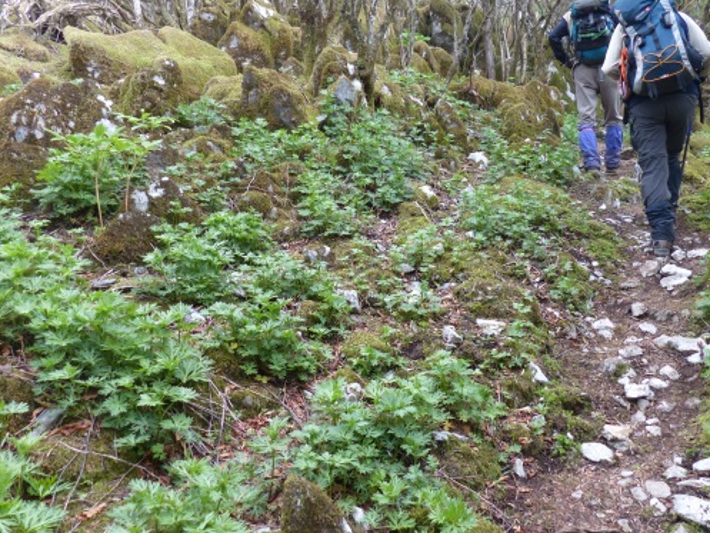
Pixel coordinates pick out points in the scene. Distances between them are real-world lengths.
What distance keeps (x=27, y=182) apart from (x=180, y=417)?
3904 millimetres

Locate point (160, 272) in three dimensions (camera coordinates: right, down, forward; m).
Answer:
(-1.44, 0.04, 4.37)

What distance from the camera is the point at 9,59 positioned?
32.1ft

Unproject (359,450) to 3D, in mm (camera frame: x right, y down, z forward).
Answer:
(23, 847, 2643)

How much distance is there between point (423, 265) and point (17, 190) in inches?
148

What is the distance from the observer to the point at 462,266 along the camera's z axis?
16.4 feet

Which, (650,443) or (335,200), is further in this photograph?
(335,200)

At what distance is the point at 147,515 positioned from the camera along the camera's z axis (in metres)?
2.12

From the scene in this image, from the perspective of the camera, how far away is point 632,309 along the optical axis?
476cm

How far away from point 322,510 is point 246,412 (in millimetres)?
1158

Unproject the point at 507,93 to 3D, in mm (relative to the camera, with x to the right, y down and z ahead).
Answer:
(3253, -3670, 11910)

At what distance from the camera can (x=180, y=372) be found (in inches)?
114

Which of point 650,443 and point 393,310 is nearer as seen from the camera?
point 650,443

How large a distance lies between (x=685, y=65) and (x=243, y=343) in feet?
15.4

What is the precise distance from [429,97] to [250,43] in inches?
139

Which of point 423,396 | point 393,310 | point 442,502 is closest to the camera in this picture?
point 442,502

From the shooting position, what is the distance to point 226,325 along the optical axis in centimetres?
363

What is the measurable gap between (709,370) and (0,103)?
6.96 m

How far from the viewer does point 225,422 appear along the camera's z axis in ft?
10.1

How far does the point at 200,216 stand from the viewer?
17.2 ft

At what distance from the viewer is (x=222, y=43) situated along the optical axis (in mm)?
10951

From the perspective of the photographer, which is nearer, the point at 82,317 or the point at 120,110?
the point at 82,317

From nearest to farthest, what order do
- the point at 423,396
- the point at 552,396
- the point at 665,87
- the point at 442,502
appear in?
the point at 442,502 → the point at 423,396 → the point at 552,396 → the point at 665,87
